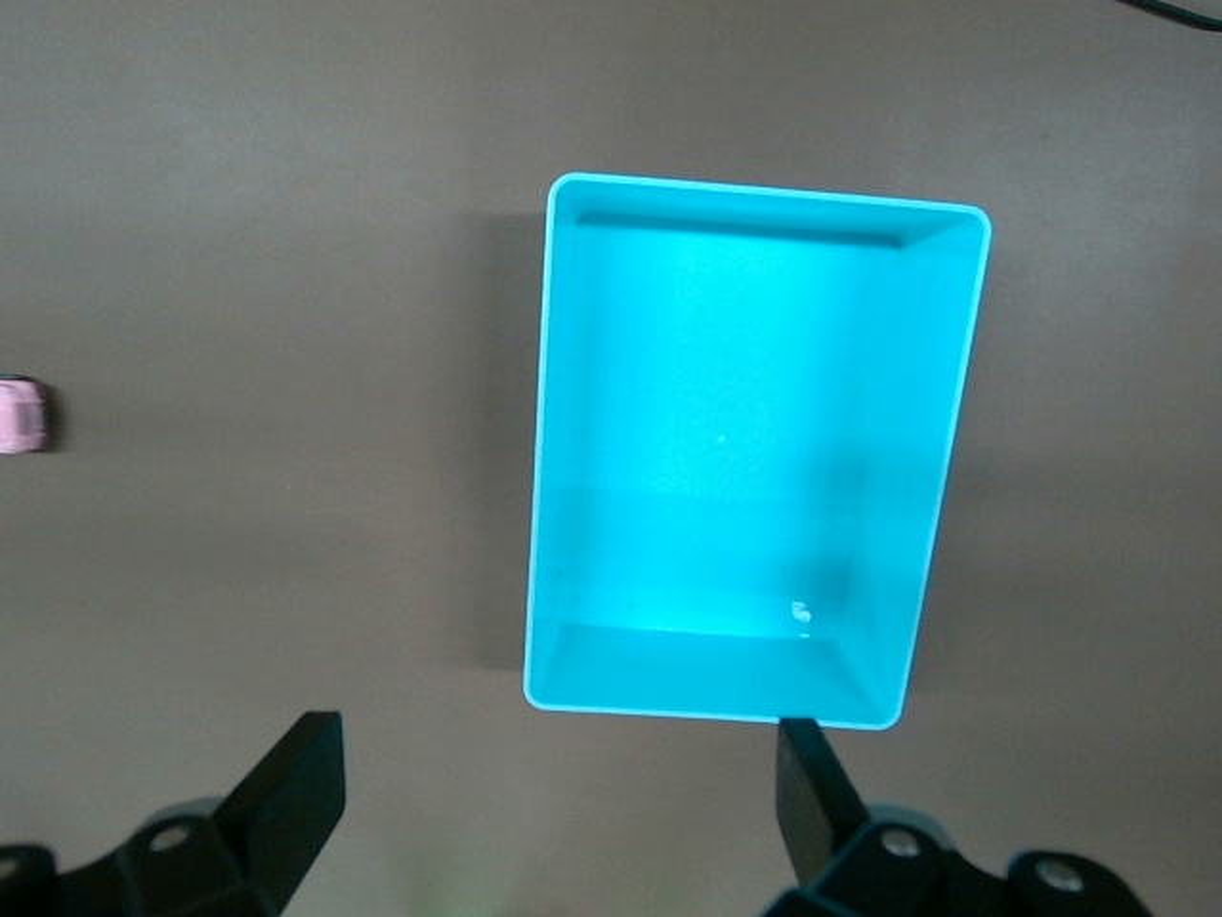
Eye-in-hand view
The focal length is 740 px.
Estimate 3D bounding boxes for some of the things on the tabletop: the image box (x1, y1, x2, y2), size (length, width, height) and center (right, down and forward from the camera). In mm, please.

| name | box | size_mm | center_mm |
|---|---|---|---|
| blue plastic bin | [525, 174, 991, 728] | [311, 234, 92] | [74, -1, 468] |

